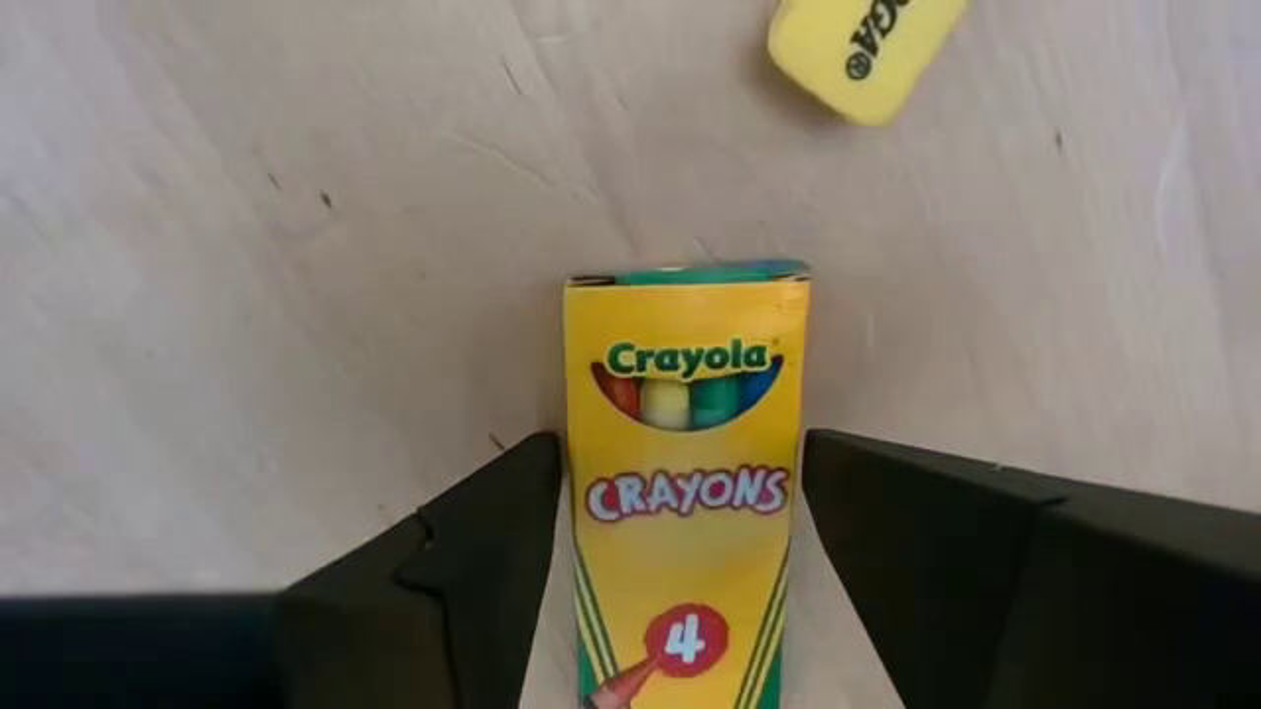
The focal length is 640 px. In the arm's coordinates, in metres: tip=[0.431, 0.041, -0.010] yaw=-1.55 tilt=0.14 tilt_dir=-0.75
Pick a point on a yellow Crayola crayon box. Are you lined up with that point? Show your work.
Yellow Crayola crayon box: pixel (684, 335)
Where the gripper would land: (692, 461)
Gap right in the image ≈ -0.004 m
Gap up in the image ≈ 0.024 m
Image right, in the arm's axes = (cos(yaw), sin(yaw)) = (cos(-1.55), sin(-1.55)) = (0.021, -1.000)
Image up, in the arm's axes = (-sin(yaw), cos(yaw)) = (1.000, 0.021)
Move = gap right × image right + gap up × image up = -0.004 × (0.021, -1.000) + 0.024 × (1.000, 0.021) = (0.024, 0.005) m
Target = tip + move = (0.431, 0.041) + (0.024, 0.005) = (0.455, 0.046) m
Distance to move = √(0.024² + 0.005²) = 0.025 m
Lined up (within 0.02 m)? 0.025 ≥ 0.02, so no
